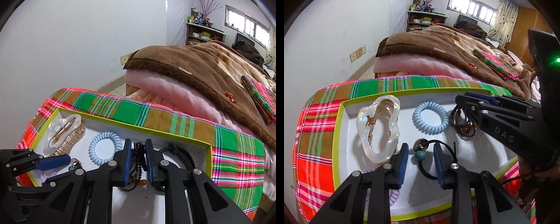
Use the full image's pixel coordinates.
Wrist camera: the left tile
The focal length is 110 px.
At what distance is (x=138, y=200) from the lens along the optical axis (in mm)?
99

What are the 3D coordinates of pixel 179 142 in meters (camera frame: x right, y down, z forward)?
(0.052, 0.039, 0.126)

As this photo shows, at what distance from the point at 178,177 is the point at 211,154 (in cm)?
7.2

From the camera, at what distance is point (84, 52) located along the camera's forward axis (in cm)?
67.2

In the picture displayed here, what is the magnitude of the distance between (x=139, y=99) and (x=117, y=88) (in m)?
0.81

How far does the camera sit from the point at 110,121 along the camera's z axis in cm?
14.8

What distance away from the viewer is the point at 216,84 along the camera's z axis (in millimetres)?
263

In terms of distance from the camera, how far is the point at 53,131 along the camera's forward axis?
134 mm

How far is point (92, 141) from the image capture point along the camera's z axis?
0.15 m

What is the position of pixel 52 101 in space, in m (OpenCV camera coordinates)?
(-0.251, -0.032, 0.243)

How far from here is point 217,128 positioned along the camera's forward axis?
153mm

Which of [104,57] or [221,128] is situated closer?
[221,128]

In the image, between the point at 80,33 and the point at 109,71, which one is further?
the point at 109,71

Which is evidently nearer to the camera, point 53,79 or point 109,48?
point 53,79

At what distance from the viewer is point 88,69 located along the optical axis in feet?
2.58

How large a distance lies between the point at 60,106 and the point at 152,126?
233 millimetres

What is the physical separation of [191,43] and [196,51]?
68.66 inches
